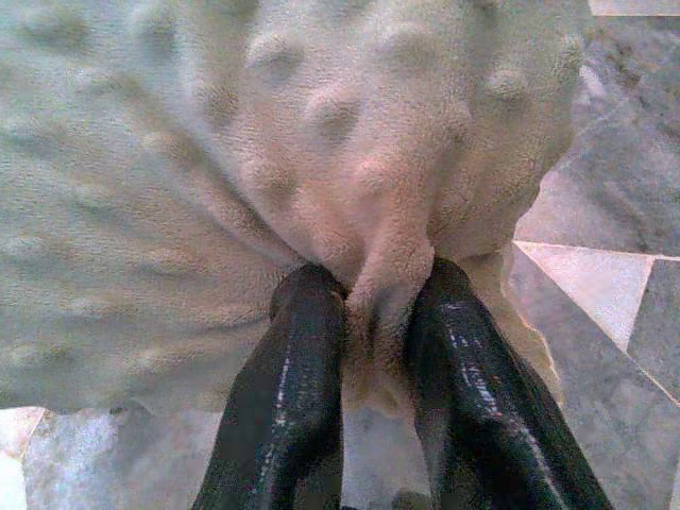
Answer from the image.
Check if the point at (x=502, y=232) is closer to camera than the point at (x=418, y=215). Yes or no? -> No.
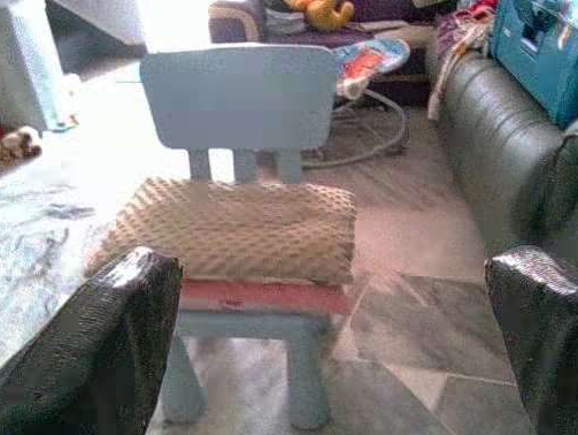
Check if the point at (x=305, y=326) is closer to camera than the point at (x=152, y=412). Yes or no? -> No.
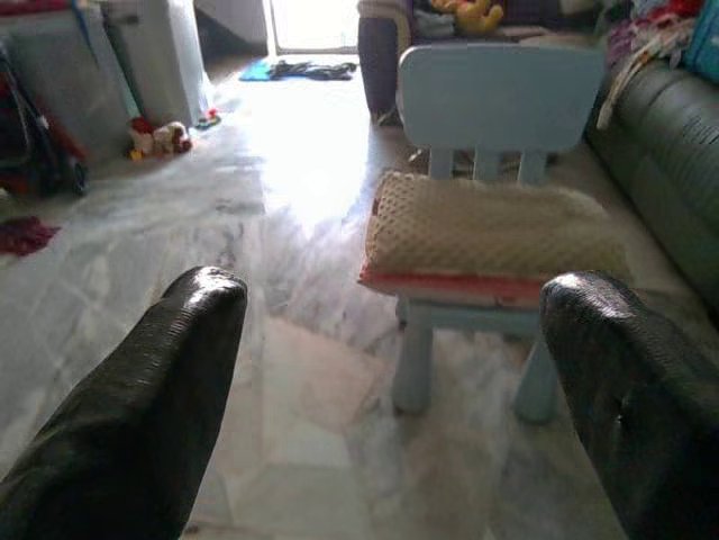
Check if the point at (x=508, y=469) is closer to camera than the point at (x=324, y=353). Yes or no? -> Yes.
